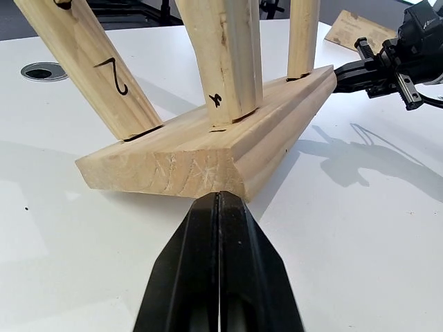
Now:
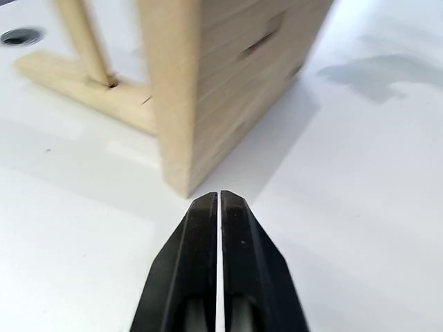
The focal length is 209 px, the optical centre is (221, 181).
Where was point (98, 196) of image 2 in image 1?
[62, 285]
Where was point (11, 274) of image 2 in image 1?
out of view
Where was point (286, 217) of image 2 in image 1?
out of view
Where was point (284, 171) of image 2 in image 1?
hidden
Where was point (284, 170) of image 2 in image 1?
hidden
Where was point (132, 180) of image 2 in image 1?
[108, 268]
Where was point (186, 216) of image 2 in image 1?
on the gripper
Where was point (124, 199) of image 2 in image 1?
[92, 295]
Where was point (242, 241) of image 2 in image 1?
on the gripper
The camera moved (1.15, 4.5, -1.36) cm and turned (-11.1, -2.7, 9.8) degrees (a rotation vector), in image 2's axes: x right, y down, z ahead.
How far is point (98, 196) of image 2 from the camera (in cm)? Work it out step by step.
Match in image 1: (62, 285)
Lens distortion: small
Without the rotation = (62, 285) rotated by (11.1, 2.7, -9.8) degrees = (103, 258)
Disparity in y = 258 - 196 = 62 px
Pixels from centre = 258 - 181 = 77 px
Depth = (focal length · move down - pixels from centre · move ahead) / disparity = (209 · 4.5 - 77 · (-1.36)) / 62 = (940.5 - (-104.72)) / 62 = 1045.22 / 62 = 16.9 cm
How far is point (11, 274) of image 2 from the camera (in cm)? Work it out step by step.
Match in image 1: out of view, so can't triangulate
Depth by eye ≈ 13.2 cm
